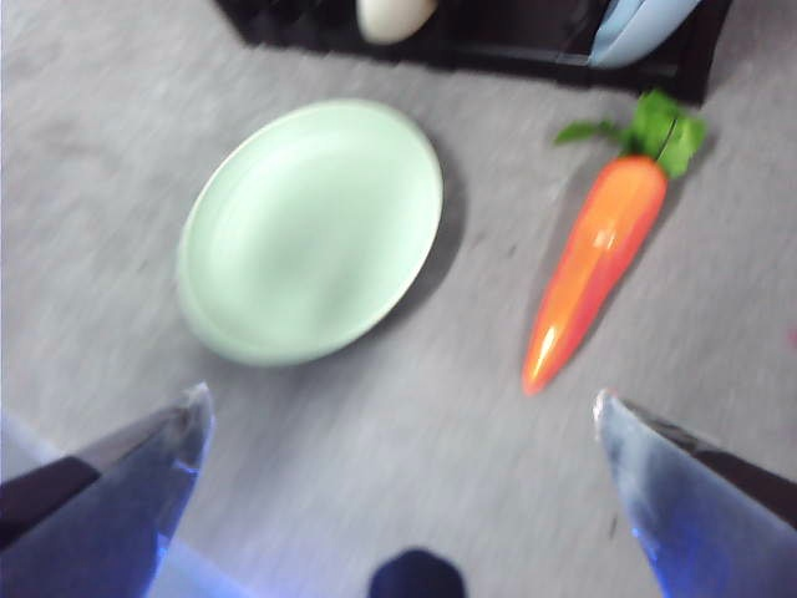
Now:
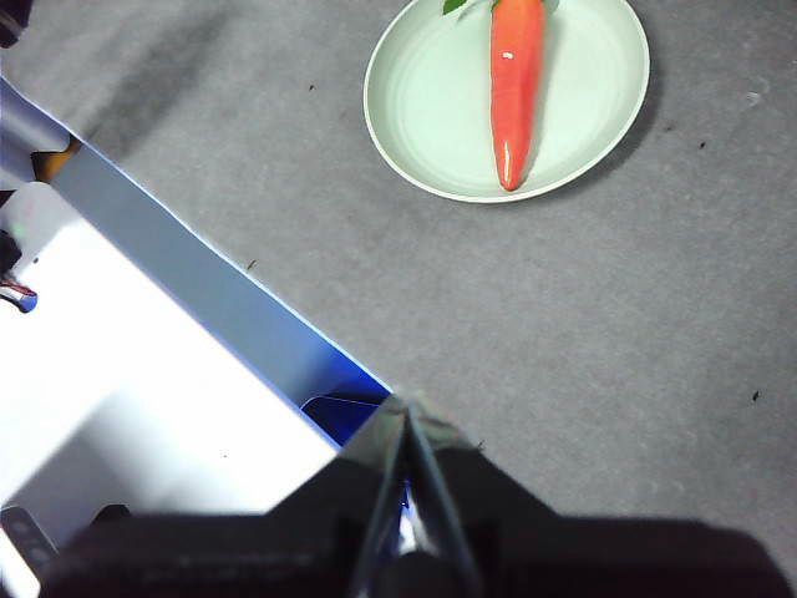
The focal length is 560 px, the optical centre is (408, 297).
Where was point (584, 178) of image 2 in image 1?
[404, 308]
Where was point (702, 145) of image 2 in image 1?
[513, 250]
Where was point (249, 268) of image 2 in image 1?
hidden
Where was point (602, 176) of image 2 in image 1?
[422, 302]
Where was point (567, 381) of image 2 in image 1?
[418, 548]
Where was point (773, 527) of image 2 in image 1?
out of view
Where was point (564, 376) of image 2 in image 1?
[415, 542]
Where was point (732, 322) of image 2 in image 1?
[576, 440]
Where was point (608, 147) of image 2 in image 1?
[412, 276]
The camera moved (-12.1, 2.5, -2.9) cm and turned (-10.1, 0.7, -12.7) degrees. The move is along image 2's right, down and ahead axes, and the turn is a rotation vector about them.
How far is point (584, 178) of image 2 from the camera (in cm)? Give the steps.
In image 1: (404, 308)
Lens distortion: small
Without the rotation = (404, 308) rotated by (10.1, -0.7, 12.7) degrees = (406, 207)
Disparity in x = 406 - 584 = -178 px
Pixels from centre = 406 - 408 = -2 px
Depth = (focal length · move right - pixels from centre · move ahead) / disparity = (560 · (-12.1) - (-2) · (-2.9)) / (-178) = (-6776 - 5.8) / (-178) = -6781.8 / (-178) = 38.1 cm
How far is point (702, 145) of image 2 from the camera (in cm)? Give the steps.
In image 1: (513, 250)
Lens distortion: small
Without the rotation = (513, 250) rotated by (10.1, -0.7, 12.7) degrees = (528, 174)
Disparity in x = 528 - 702 = -174 px
Pixels from centre = 528 - 408 = 120 px
Depth = (focal length · move right - pixels from centre · move ahead) / disparity = (560 · (-12.1) - 120 · (-2.9)) / (-174) = (-6776 - (-348)) / (-174) = -6428 / (-174) = 36.9 cm
